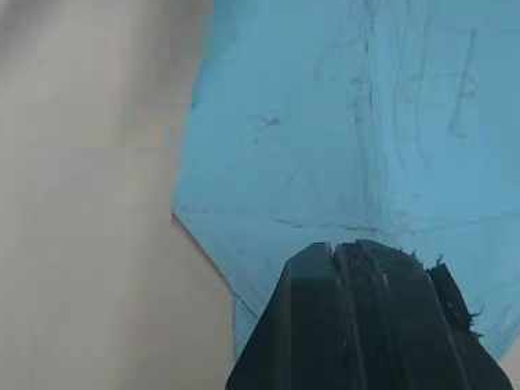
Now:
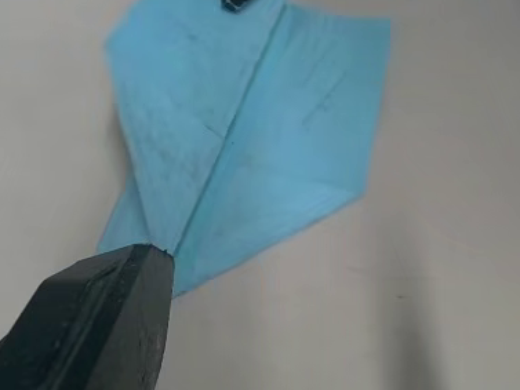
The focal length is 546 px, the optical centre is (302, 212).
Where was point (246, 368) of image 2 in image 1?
out of view
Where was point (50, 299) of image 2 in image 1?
on the gripper
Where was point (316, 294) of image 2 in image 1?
out of view
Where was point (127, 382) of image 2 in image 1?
on the gripper
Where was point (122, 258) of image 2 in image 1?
on the gripper
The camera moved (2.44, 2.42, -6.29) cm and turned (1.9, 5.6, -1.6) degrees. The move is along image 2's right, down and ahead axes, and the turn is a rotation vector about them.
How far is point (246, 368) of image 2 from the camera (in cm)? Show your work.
Same point in image 1: out of view, so can't triangulate
Depth: about 14.8 cm
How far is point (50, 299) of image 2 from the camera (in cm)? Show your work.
Same point in image 1: it moves with the camera, so can't triangulate
Depth: about 7.0 cm
